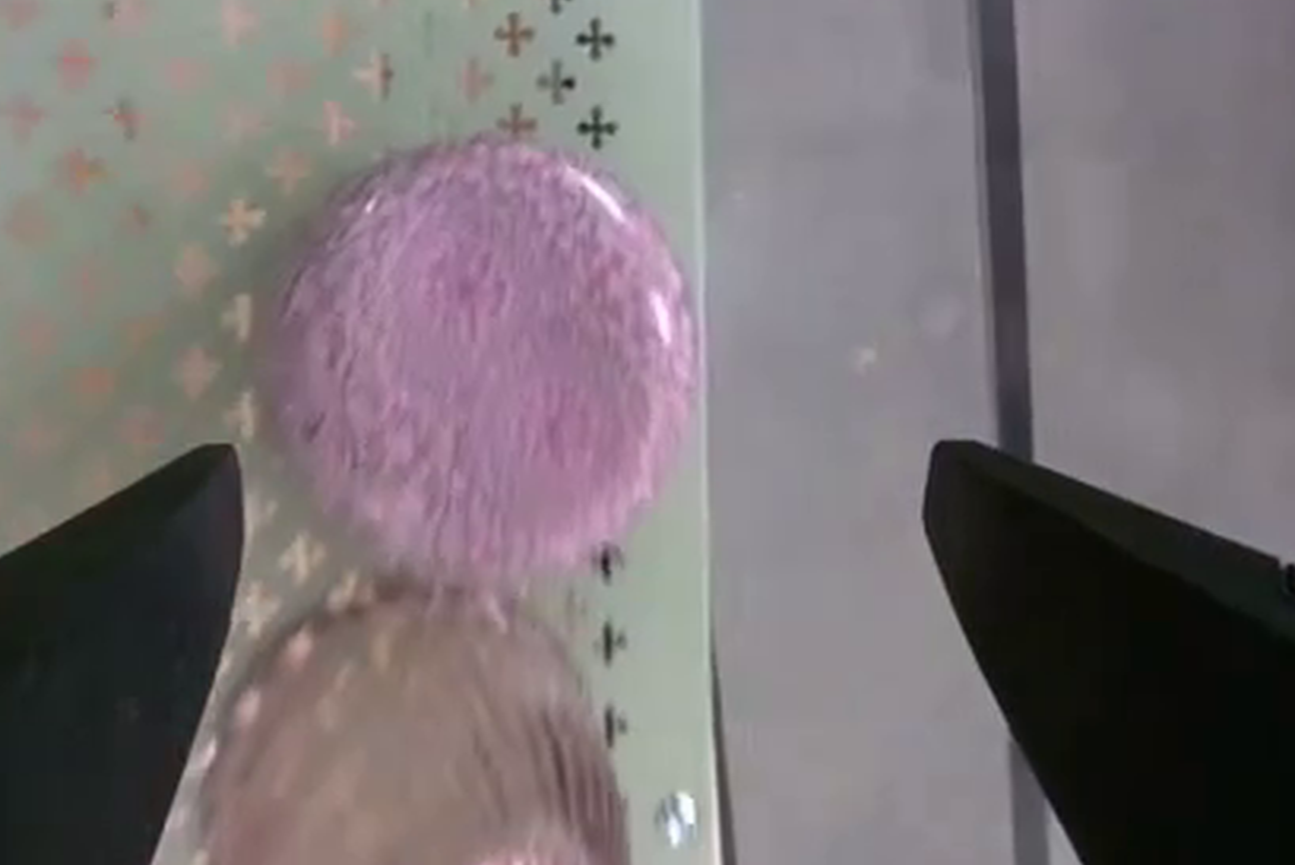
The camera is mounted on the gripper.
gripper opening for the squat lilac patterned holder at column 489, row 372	2.4 inches
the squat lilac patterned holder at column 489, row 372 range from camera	5.6 inches
